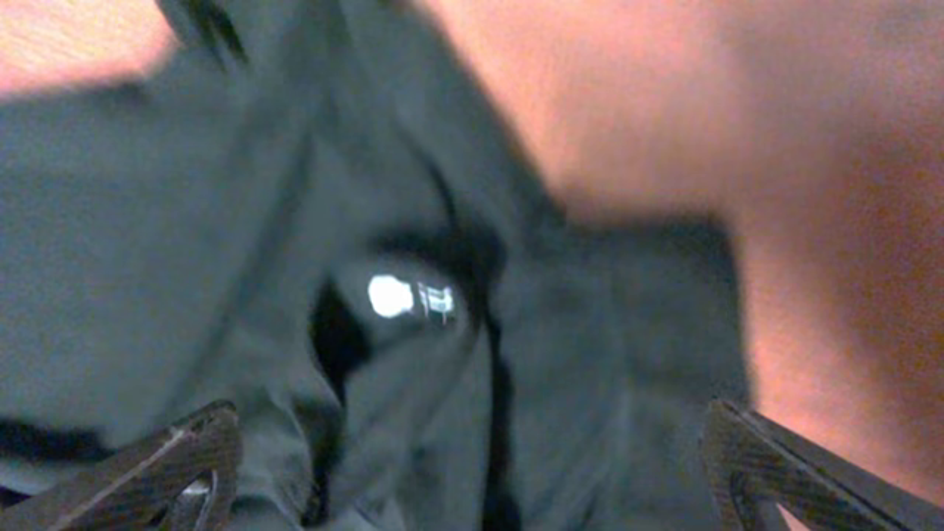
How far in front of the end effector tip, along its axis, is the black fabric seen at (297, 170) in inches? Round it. Approximately 7in
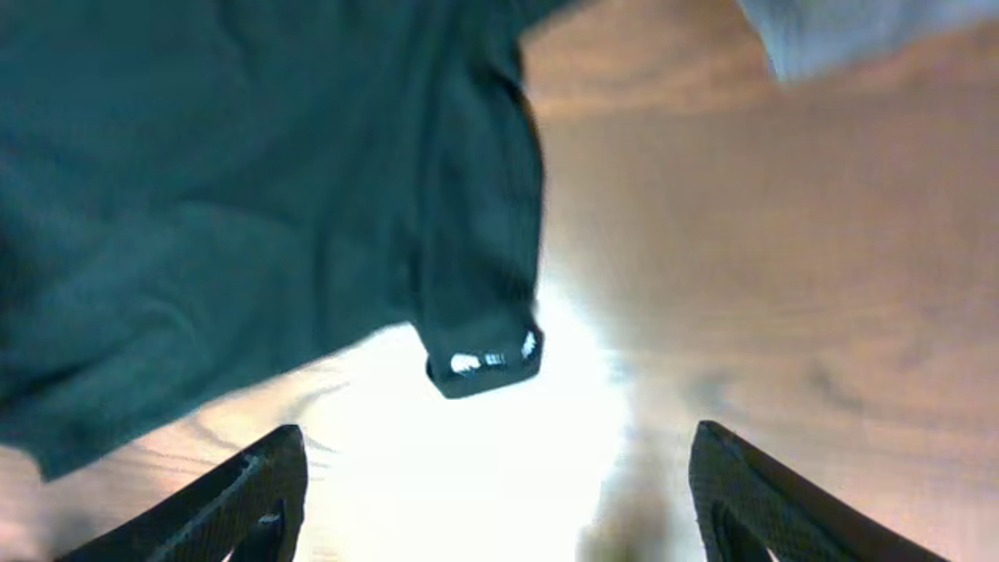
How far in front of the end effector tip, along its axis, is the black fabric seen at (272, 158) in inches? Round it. Approximately 12in
